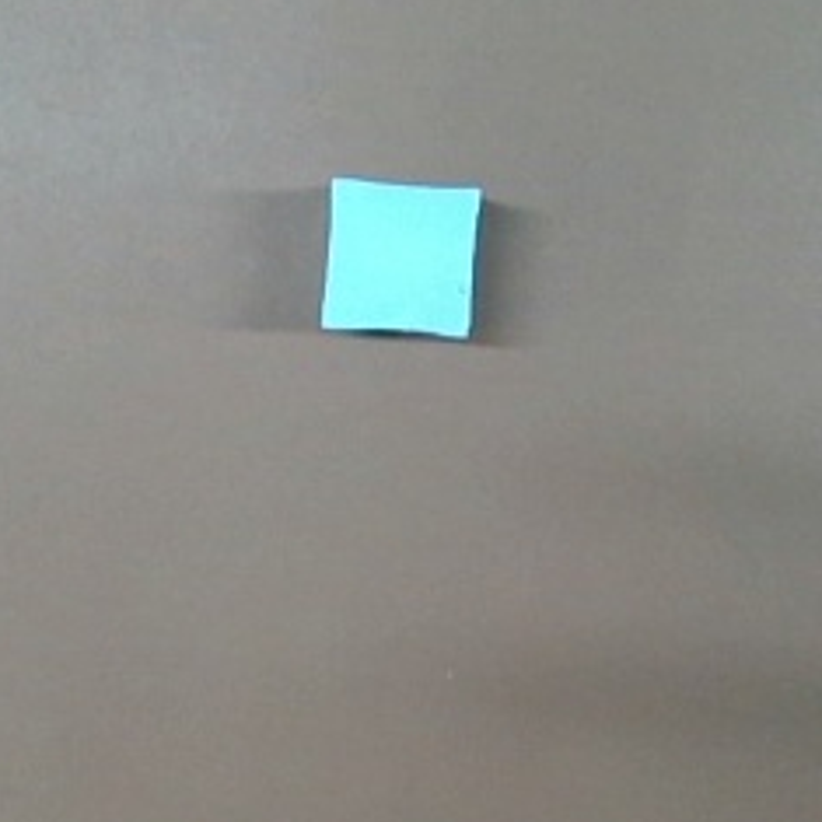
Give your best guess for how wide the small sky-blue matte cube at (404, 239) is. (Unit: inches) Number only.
2.2
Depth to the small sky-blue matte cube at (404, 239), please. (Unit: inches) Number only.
21.2
